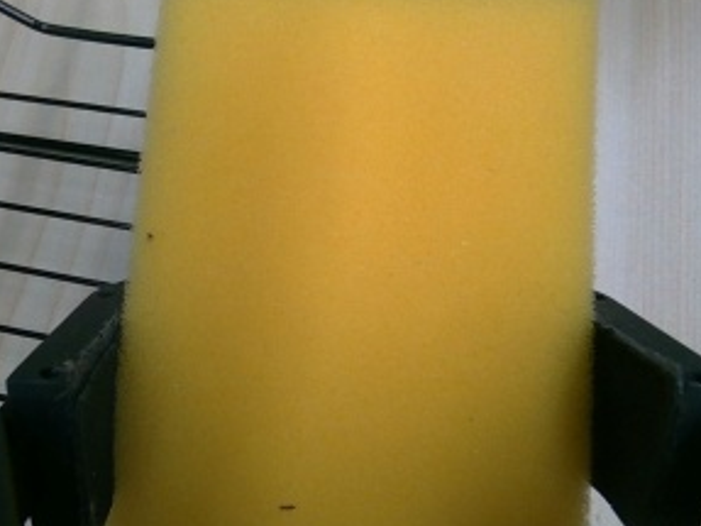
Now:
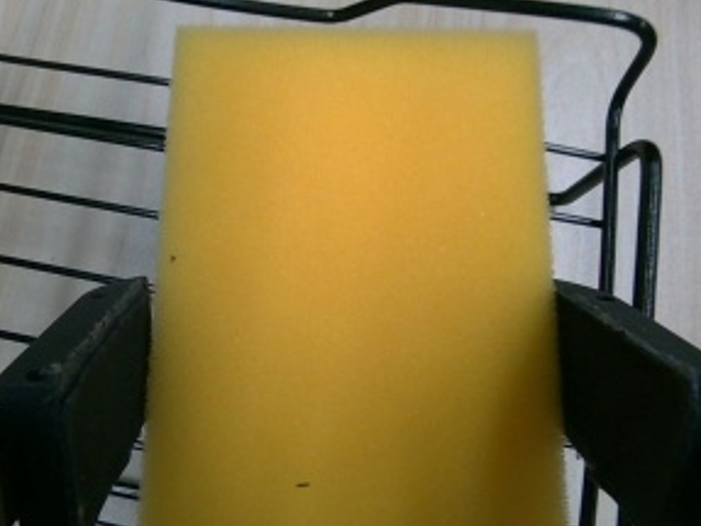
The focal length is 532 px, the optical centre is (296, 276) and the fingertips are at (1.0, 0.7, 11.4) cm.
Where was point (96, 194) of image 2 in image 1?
[21, 200]
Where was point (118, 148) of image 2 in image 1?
[39, 161]
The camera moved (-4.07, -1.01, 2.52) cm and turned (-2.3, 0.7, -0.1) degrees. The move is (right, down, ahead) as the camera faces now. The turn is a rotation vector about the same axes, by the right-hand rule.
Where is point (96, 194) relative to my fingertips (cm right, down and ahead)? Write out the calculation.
Same point in image 1: (21, 200)
Lens distortion: small
With the camera's turn undone = (21, 200) rotated by (2.3, -0.7, 0.1) degrees = (11, 177)
Parallax in x = 11 - 96 = -85 px
Pixels from centre = 11 - 296 = -285 px
Depth = (focal length * move right - pixels from centre * move ahead) / parallax = (532 * (-4.07) - (-285) * 2.52) / (-85) = (-2165.24 - (-718.2)) / (-85) = -1447.04 / (-85) = 17.0 cm
Right of the camera = (x - centre x) * depth / focal length = (96 - 296) * 17.0 / 532 = -6.4 cm
Down from the camera = (y - centre y) * depth / focal length = (194 - 276) * 17.0 / 532 = -2.6 cm
From the fingertips = (right, down, depth) - fingertips = (-6.4, -2.6, 17.0) - (1.0, 0.7, 11.4) = (-7.4, -3.3, 5.6) cm
Is that point where the fingertips would close? no
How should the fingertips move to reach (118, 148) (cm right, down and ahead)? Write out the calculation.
Same point in image 1: (39, 161)
Lens distortion: small
With the camera's turn undone = (39, 161) rotated by (2.3, -0.7, 0.1) degrees = (29, 137)
Parallax in x = 29 - 118 = -89 px
Pixels from centre = 29 - 296 = -267 px
Depth = (focal length * move right - pixels from centre * move ahead) / parallax = (532 * (-4.07) - (-267) * 2.52) / (-89) = (-2165.24 - (-672.84)) / (-89) = -1492.4 / (-89) = 16.8 cm
Right of the camera = (x - centre x) * depth / focal length = (118 - 296) * 16.8 / 532 = -5.6 cm
Down from the camera = (y - centre y) * depth / focal length = (148 - 276) * 16.8 / 532 = -4.0 cm
From the fingertips = (right, down, depth) - fingertips = (-5.6, -4.0, 16.8) - (1.0, 0.7, 11.4) = (-6.6, -4.7, 5.4) cm
Is that point where the fingertips would close? no
